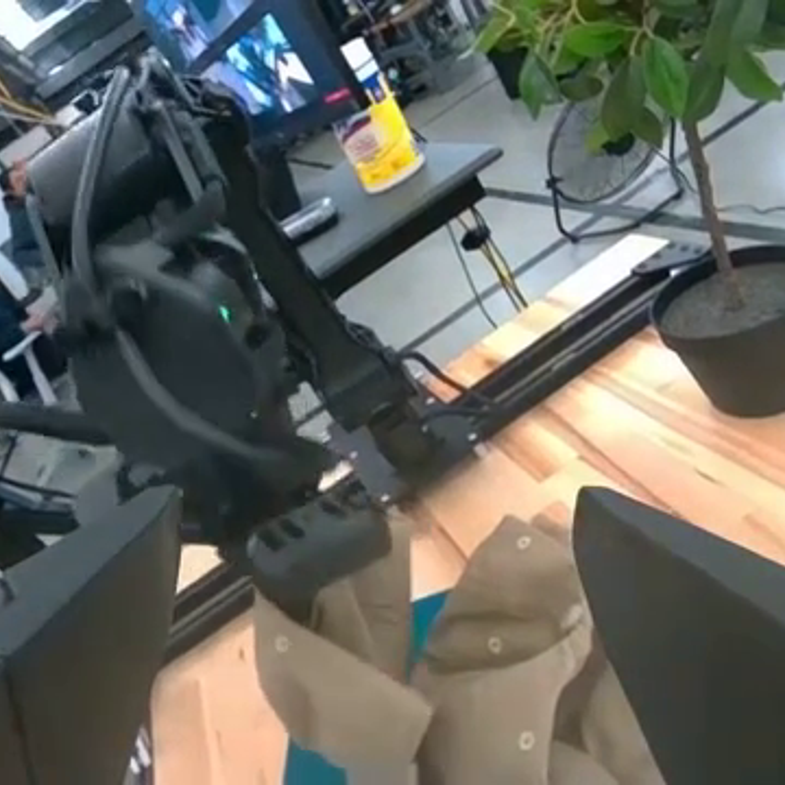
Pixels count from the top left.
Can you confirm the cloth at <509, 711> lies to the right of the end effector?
yes
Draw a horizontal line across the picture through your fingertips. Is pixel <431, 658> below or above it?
below
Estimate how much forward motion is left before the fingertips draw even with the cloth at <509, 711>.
17.4 cm
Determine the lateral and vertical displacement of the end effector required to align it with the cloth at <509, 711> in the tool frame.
8.4 cm right; 21.1 cm down
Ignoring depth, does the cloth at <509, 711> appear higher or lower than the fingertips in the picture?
lower
